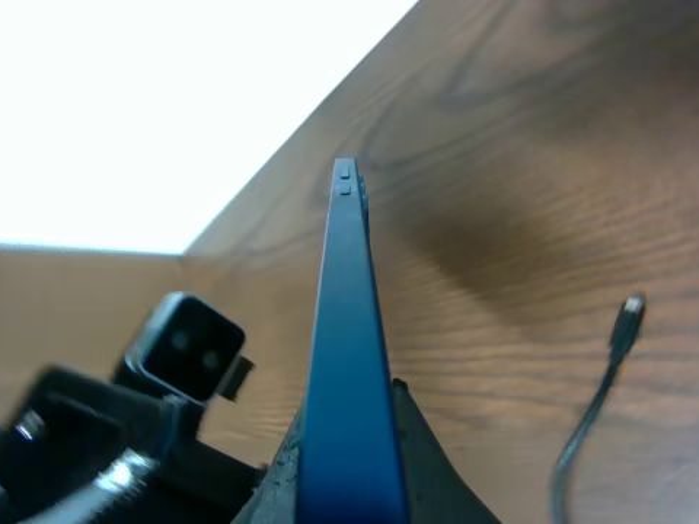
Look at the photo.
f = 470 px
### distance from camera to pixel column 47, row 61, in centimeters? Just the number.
41.7

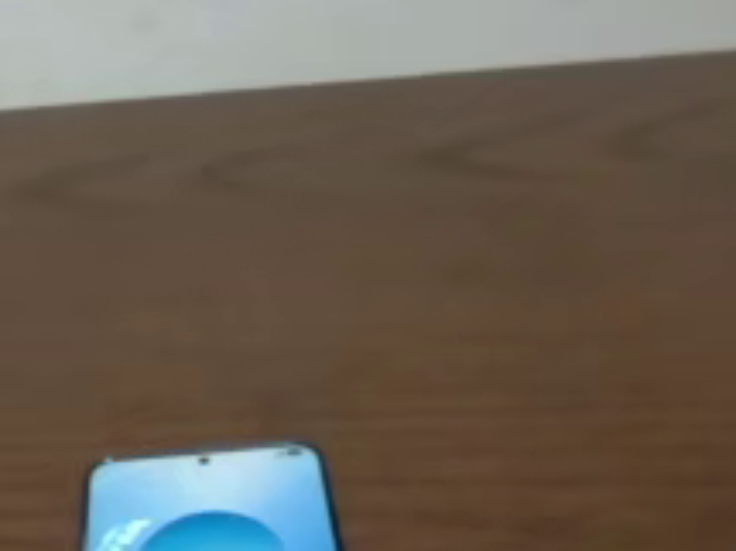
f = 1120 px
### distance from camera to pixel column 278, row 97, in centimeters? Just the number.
60.6

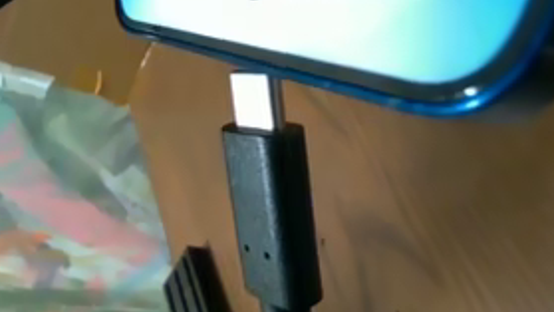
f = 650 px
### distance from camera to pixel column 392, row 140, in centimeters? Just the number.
44.9

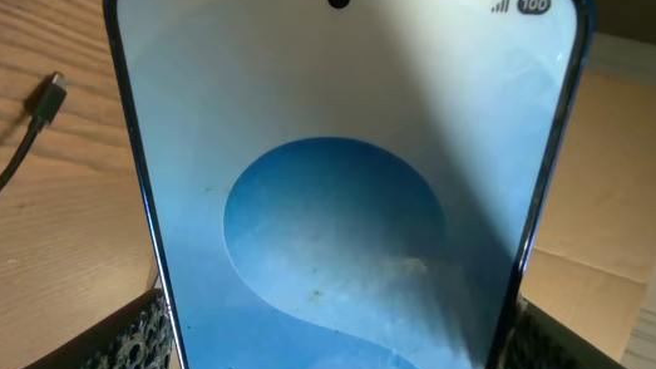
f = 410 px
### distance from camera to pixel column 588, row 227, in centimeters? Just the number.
86.9

